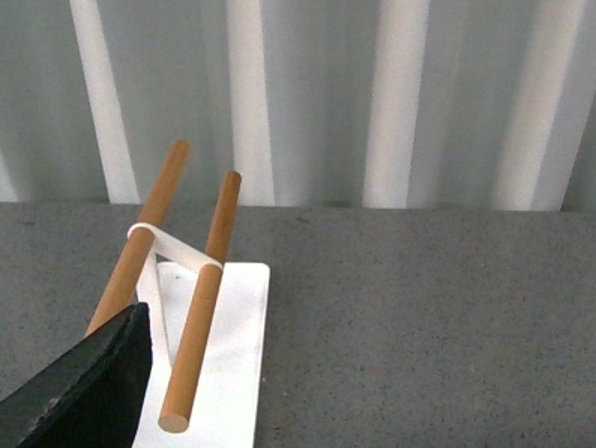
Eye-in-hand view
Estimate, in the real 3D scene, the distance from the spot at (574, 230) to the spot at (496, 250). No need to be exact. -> 4 inches
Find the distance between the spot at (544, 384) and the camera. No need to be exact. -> 18 inches
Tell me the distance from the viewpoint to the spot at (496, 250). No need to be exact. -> 24 inches
